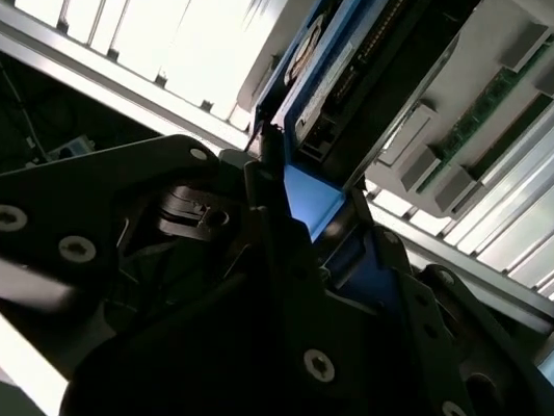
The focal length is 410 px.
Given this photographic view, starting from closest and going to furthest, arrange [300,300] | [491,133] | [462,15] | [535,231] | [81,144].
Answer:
[300,300]
[462,15]
[491,133]
[535,231]
[81,144]

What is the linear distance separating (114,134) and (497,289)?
3.640 feet

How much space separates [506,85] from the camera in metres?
0.28

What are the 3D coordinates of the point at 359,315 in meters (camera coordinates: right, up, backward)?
(0.018, -0.023, -0.090)

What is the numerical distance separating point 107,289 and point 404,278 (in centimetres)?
6.9

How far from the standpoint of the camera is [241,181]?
0.377 ft

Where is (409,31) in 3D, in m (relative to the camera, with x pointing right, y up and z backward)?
(0.038, 0.051, -0.118)

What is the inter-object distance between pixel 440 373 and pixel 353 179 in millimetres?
69

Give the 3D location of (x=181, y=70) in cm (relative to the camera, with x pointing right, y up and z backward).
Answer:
(-7.3, 10.5, -30.8)

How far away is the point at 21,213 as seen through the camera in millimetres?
68

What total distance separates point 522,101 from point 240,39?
0.21m

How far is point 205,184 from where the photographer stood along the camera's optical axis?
0.11 metres

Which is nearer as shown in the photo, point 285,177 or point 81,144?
point 285,177

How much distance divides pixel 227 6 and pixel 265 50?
4.0 cm

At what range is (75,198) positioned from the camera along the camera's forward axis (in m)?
0.08

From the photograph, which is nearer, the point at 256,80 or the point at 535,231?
the point at 256,80

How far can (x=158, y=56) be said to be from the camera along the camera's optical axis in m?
0.30

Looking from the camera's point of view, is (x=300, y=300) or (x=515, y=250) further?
(x=515, y=250)

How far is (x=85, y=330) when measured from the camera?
67mm

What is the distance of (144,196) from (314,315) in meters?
0.04

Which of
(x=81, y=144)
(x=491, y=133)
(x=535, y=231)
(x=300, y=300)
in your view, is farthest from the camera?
(x=81, y=144)

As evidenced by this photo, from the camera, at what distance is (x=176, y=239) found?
0.342 ft

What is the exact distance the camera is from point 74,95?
1.16 metres
